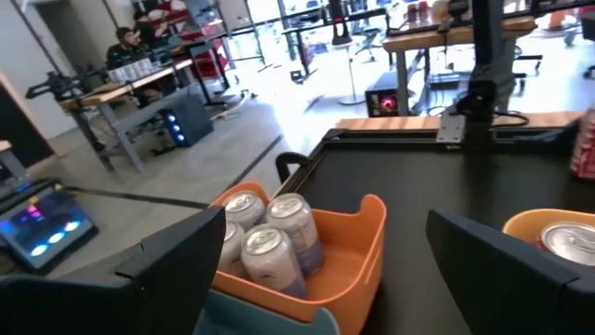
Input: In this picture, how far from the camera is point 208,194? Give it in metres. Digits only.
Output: 2.50
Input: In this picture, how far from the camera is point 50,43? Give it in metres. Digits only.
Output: 4.36
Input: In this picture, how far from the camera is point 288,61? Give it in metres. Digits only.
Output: 5.04
